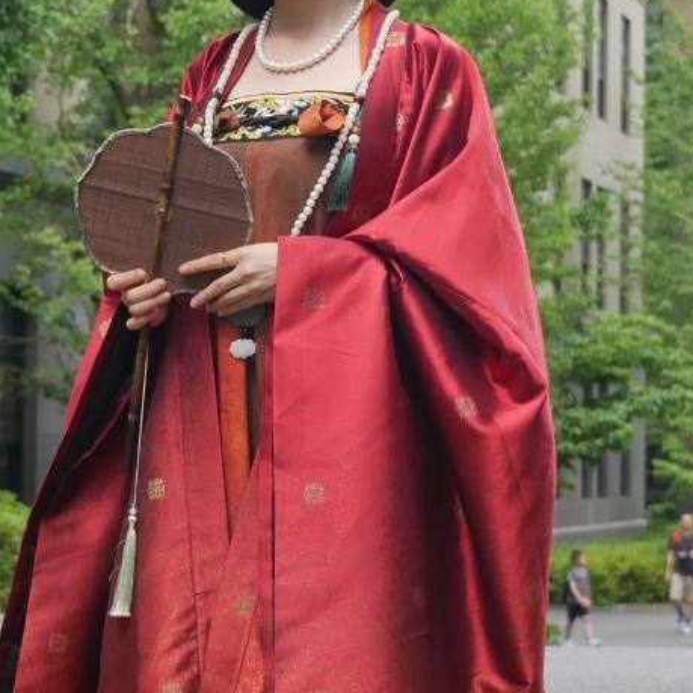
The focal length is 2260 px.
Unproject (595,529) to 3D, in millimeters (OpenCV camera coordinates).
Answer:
(5045, 3701, 45836)

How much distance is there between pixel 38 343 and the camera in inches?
1134

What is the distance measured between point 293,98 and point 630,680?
376 inches

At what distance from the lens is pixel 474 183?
365cm

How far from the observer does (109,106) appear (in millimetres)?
23874

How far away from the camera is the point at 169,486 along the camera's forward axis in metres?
3.61

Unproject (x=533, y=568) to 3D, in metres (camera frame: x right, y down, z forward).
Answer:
(0.29, 0.34, 3.46)

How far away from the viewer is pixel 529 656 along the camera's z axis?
340 cm

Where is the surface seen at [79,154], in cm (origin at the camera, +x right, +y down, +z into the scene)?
(-275, -197, 2334)

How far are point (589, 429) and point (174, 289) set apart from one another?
26.0 m

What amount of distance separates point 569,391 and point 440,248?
27099 millimetres

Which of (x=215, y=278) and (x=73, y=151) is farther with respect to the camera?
(x=73, y=151)

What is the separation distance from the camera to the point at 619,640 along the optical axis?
2707 centimetres

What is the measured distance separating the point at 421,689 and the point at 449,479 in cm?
35

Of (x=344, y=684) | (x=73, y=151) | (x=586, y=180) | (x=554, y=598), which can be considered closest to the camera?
(x=344, y=684)

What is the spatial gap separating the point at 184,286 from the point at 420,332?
40 centimetres

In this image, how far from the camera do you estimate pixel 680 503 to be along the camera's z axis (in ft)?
145

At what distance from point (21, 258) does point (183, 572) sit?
21.5 metres

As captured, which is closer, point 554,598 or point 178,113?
point 178,113

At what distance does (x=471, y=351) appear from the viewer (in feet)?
11.6

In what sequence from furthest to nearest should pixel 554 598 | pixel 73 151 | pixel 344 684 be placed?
pixel 554 598, pixel 73 151, pixel 344 684

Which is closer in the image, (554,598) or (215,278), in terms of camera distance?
(215,278)

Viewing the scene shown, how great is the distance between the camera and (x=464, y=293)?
11.5 ft
